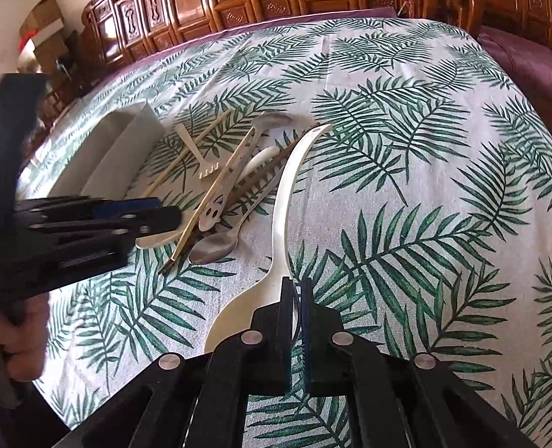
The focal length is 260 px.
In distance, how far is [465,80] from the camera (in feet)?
0.821

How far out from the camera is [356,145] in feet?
0.746

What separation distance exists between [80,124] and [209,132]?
566 millimetres

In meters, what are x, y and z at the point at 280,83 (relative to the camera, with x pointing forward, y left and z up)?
(0.323, -0.003, 0.192)

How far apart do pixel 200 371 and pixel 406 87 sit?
0.340 m

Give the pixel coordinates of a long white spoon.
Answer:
[285,207]

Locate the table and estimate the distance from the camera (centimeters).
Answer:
(490, 190), 16.5 centimeters

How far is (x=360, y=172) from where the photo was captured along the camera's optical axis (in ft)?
0.687

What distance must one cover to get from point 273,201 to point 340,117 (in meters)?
0.121

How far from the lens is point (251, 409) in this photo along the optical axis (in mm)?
135

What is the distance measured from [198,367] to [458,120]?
0.303 meters

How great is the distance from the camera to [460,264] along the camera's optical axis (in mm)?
146

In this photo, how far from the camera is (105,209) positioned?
17.2 cm

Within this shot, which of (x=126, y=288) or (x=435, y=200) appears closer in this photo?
(x=435, y=200)

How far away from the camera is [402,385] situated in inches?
2.41

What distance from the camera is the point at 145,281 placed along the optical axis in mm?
208

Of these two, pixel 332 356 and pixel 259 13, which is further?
pixel 259 13

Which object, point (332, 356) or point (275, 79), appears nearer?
point (332, 356)

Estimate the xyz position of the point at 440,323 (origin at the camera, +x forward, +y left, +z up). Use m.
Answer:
(0.132, -0.101, -0.063)
